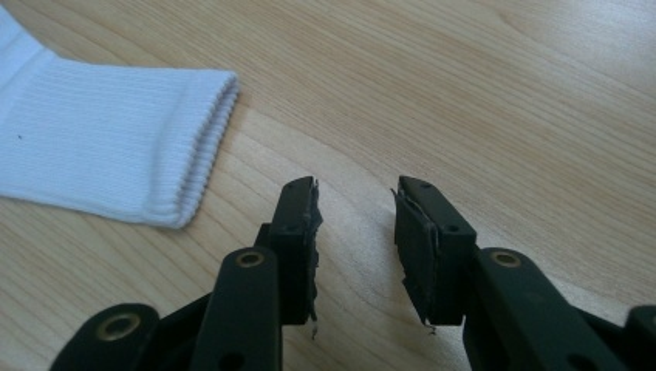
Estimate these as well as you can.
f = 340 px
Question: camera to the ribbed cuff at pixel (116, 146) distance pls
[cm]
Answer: 14.1 centimeters.

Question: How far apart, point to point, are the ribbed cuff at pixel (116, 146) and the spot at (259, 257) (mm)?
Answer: 108 millimeters.

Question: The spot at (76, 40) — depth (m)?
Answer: 0.175 meters.

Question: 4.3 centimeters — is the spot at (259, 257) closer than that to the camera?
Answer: No.

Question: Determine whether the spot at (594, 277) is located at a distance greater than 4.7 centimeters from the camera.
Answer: Yes.

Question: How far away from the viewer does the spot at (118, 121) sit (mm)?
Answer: 146 millimeters.

